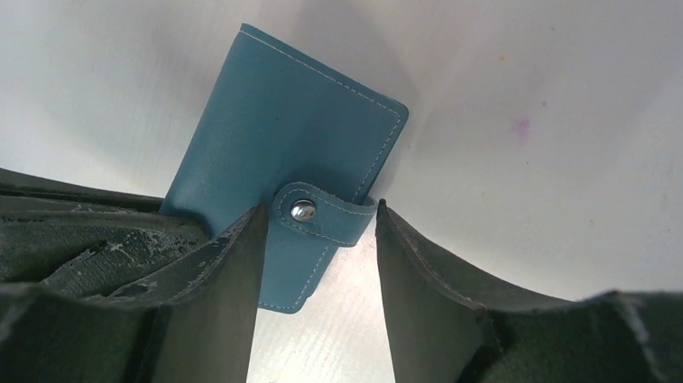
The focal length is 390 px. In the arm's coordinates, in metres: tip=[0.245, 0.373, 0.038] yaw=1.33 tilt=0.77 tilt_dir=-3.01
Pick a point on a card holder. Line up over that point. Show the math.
Card holder: at (298, 130)
Spot straight below the gripper: (321, 213)
Gap right in the image ≈ -0.007 m
Gap up in the image ≈ 0.032 m
Image right, in the arm's axes = (cos(yaw), sin(yaw)) = (cos(1.33), sin(1.33)) = (0.238, 0.971)
Image up, in the arm's axes = (-sin(yaw), cos(yaw)) = (-0.971, 0.238)
Move = gap right × image right + gap up × image up = -0.007 × (0.238, 0.971) + 0.032 × (-0.971, 0.238) = (-0.033, 0.001) m
New position = tip + move = (0.245, 0.373) + (-0.033, 0.001) = (0.212, 0.374) m
Distance to move = √((-0.033)² + 0.001²) = 0.033 m
Lined up before moving (within 0.02 m)? 0.033 ≥ 0.02, so no
